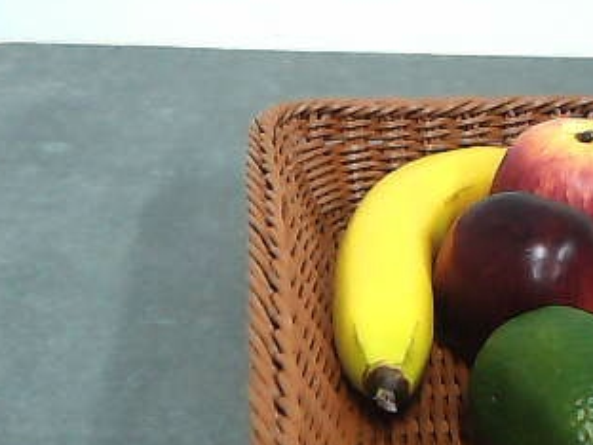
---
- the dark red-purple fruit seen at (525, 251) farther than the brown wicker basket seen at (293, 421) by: 0.08 m
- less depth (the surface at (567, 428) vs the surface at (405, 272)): The surface at (567, 428)
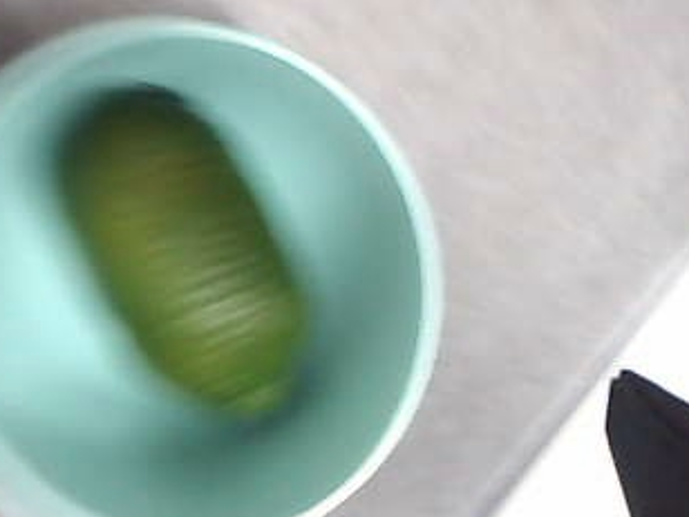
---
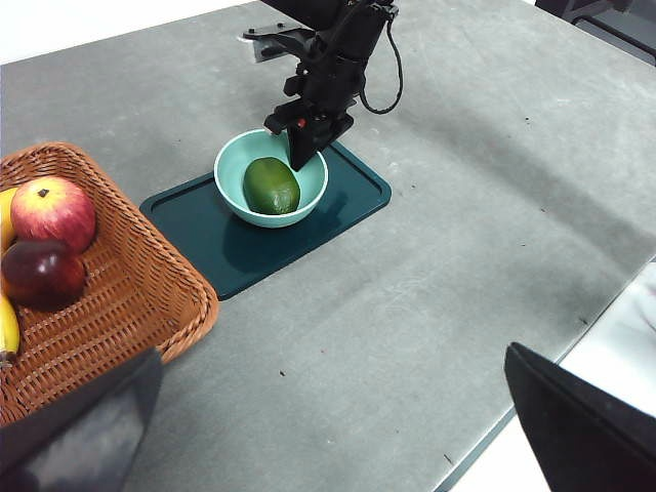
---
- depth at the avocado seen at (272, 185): 0.49 m
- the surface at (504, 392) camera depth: 0.43 m
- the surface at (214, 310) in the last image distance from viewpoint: 0.39 m
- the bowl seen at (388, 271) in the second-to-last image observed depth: 0.26 m
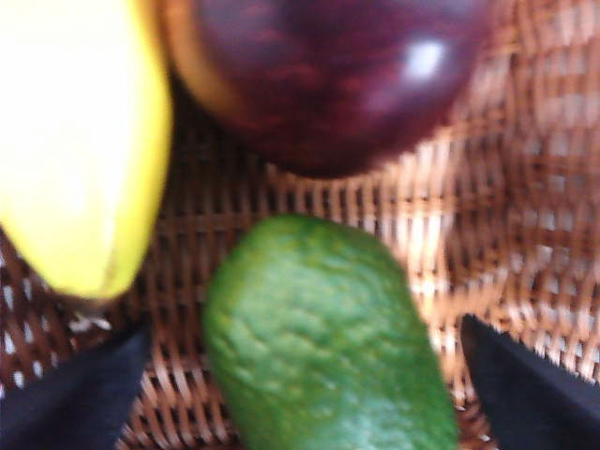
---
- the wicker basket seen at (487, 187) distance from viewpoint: 0.14 m
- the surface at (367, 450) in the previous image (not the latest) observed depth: 0.39 m
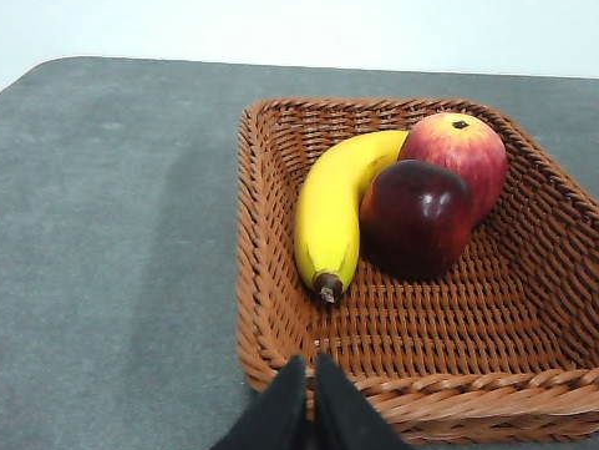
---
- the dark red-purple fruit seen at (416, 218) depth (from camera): 0.30 m
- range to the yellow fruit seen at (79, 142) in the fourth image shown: 0.09 m
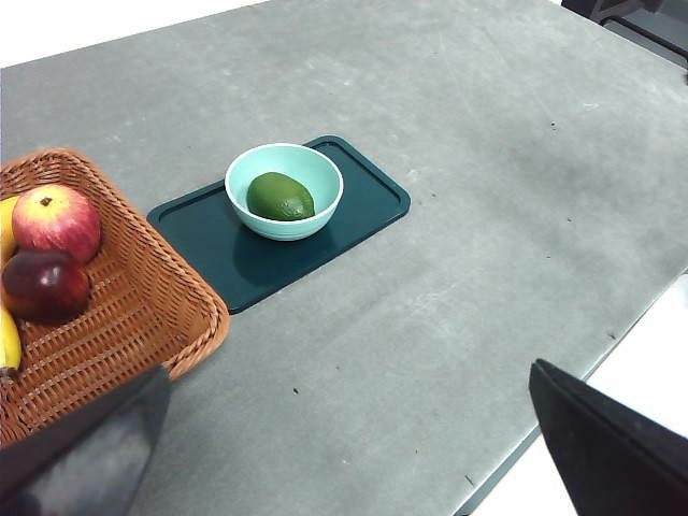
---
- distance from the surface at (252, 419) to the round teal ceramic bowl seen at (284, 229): 0.18 m
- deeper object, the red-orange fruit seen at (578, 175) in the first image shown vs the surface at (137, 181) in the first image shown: The surface at (137, 181) in the first image shown
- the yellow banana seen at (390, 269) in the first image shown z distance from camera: 0.31 m
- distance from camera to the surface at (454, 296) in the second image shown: 0.31 m
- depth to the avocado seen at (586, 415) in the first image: 0.23 m
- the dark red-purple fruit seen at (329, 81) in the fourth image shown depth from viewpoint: 0.07 m
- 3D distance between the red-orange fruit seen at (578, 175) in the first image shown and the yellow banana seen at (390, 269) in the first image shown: 0.08 m
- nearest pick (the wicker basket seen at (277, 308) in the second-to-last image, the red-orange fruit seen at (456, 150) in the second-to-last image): The wicker basket
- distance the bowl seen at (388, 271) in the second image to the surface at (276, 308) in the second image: 0.03 m
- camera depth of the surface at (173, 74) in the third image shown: 0.69 m
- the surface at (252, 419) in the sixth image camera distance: 0.40 m
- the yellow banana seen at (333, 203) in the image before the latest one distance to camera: 0.32 m
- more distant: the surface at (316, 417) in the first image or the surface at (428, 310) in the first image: The surface at (428, 310) in the first image
